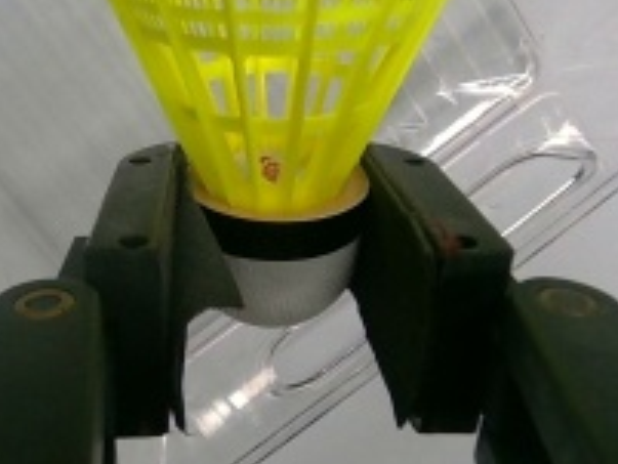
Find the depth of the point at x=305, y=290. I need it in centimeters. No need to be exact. 10 centimeters
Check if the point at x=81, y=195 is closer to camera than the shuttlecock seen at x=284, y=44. no
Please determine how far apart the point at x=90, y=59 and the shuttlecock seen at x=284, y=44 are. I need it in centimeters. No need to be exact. 12 centimeters
